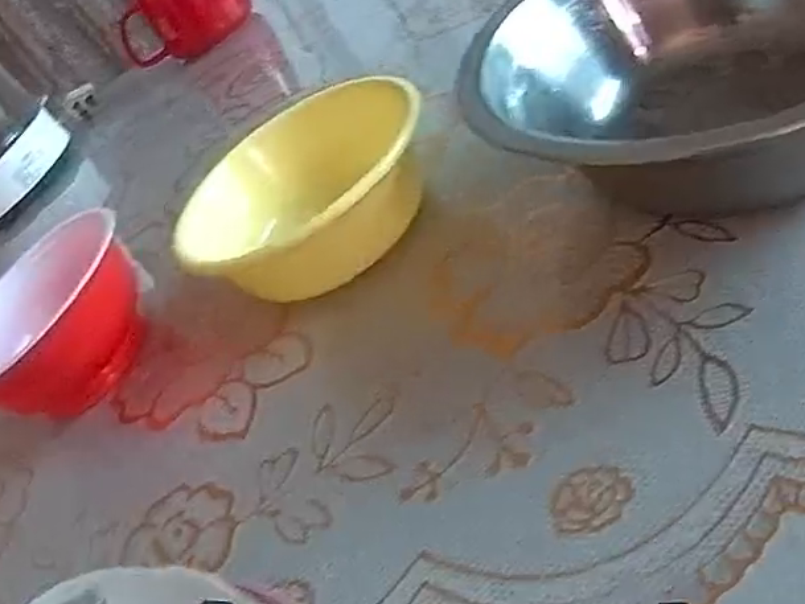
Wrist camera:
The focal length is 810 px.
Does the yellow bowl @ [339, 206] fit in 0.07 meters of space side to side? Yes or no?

No

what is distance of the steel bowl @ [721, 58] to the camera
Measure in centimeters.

26.6 centimeters

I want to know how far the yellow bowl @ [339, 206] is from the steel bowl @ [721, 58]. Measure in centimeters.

15.0 centimeters

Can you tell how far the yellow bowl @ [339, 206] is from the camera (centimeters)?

27.7 centimeters

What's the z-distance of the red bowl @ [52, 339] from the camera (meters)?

0.310 meters

